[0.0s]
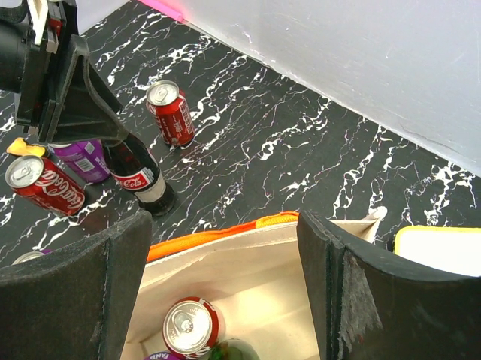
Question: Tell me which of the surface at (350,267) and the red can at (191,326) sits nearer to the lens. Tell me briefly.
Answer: Going with the surface at (350,267).

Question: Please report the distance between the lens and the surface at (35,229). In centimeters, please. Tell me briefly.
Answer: 50.3 centimeters or so.

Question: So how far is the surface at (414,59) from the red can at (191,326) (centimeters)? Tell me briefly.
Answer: Best guess: 49.8 centimeters.

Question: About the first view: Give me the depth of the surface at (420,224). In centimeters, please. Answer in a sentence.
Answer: The camera is 48.3 centimeters from the surface at (420,224).

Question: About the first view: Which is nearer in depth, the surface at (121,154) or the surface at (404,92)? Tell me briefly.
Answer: Looks like the surface at (121,154).

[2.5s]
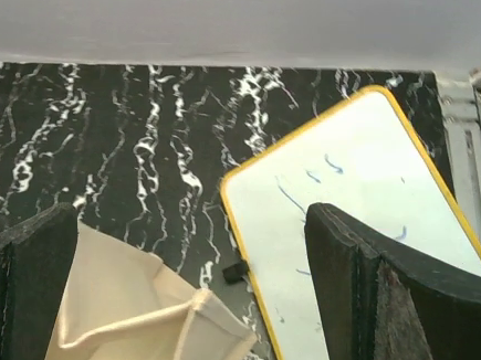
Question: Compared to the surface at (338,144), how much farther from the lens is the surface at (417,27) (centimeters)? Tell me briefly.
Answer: Close to 10.7 centimeters.

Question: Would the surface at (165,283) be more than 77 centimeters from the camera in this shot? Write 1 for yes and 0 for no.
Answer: 0

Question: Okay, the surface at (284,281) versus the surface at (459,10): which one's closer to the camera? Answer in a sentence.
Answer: The surface at (284,281) is nearer the lens.

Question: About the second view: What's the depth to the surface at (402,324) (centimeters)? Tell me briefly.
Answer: 8.4 centimeters from the camera.

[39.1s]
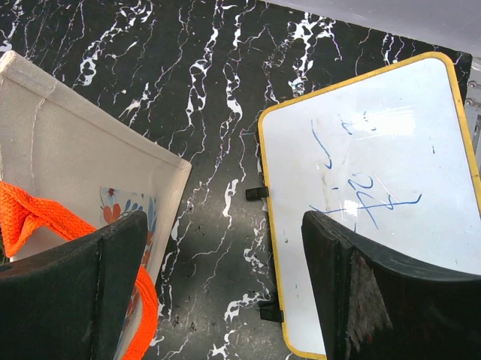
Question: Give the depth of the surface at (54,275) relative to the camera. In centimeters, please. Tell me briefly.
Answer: About 7.2 centimeters.

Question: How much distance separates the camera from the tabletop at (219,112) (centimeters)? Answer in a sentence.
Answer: That's 41.4 centimeters.

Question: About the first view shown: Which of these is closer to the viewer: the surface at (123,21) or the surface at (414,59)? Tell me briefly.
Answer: Looks like the surface at (414,59).

